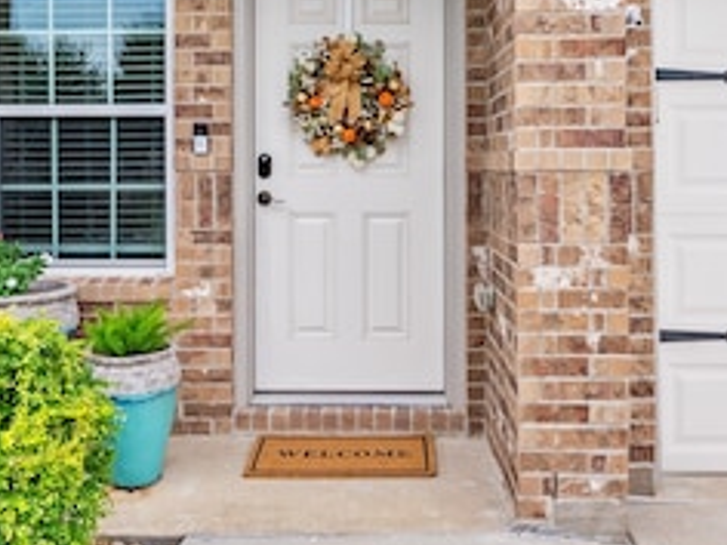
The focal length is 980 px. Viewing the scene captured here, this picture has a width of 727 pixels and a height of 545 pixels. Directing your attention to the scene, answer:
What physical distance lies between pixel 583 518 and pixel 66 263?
8.54ft

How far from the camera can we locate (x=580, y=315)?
11.8ft

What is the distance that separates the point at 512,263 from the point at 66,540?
1817mm

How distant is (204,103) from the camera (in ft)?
14.8

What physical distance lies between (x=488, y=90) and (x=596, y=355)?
1410 millimetres

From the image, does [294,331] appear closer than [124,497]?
No

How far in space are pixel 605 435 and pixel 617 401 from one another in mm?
130

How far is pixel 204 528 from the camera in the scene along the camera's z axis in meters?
3.75

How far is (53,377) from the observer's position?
2912 mm

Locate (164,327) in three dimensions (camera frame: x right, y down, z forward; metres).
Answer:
(-0.85, 0.22, 4.24)

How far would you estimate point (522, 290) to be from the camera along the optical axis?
3.62 meters

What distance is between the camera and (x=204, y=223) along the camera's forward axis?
458 cm

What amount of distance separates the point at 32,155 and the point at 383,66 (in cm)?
172

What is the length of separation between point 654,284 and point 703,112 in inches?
30.1

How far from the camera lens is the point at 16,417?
2769mm

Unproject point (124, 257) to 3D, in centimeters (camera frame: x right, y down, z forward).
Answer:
(-113, -9, 469)

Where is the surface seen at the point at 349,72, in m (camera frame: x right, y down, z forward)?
(-0.06, -0.94, 4.51)

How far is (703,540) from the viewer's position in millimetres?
3673

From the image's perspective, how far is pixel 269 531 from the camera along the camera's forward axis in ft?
12.2
